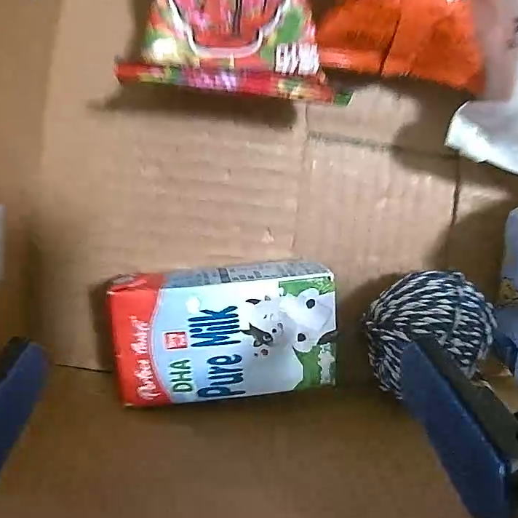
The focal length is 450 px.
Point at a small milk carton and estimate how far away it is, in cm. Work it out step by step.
Pixel: (214, 333)
Edges: (113, 343), (335, 322)
Apparent span = sqrt((335 - 113)**2 + (343 - 322)**2) = 223 px
Real span ~ 8.7 cm
Depth = focal length * real span / apparent span = 450 * 8.7 / 223 = 17.6 cm
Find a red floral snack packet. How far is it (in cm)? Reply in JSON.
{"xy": [230, 22], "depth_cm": 15.8}
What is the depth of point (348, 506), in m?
0.113
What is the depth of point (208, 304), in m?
0.163
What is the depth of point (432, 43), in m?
0.161
